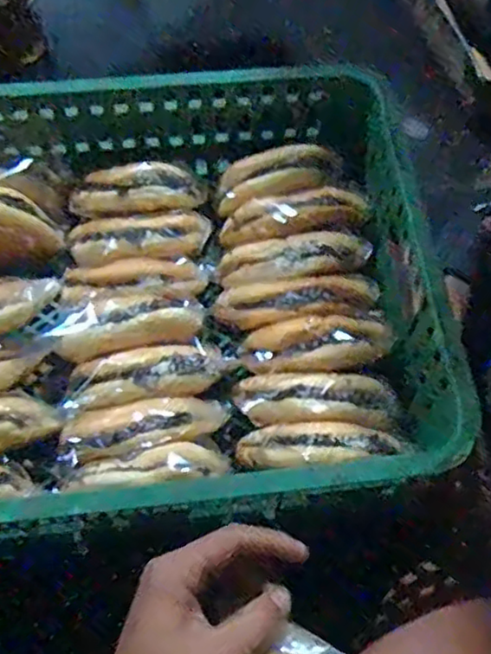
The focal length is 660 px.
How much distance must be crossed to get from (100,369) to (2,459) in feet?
0.352

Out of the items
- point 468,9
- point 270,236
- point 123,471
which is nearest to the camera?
point 123,471

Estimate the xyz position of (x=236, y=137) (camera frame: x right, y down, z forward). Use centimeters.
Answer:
(-0.9, -20.5, 72.5)

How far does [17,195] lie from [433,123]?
2.480ft

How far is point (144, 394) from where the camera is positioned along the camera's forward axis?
576 millimetres

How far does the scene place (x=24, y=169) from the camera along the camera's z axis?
703mm

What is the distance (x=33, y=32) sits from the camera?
1303 mm

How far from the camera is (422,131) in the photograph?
1.145 meters

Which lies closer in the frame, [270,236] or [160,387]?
[160,387]

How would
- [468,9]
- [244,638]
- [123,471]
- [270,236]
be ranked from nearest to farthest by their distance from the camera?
[244,638] → [123,471] → [270,236] → [468,9]

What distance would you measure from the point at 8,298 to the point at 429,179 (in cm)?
76.9

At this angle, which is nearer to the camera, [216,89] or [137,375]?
[137,375]

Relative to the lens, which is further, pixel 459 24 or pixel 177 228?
pixel 459 24

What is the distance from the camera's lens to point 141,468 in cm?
53.9

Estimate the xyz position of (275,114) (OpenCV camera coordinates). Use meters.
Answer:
(0.032, -0.224, 0.706)

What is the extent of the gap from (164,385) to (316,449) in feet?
0.473

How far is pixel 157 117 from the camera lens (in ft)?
2.292

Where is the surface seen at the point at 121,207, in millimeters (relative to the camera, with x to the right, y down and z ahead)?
(-124, -120, 675)

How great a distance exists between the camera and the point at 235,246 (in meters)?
0.673

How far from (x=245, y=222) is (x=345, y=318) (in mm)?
154

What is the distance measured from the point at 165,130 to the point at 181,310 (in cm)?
21.9

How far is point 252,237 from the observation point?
0.674 m

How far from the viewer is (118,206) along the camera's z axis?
0.674 metres
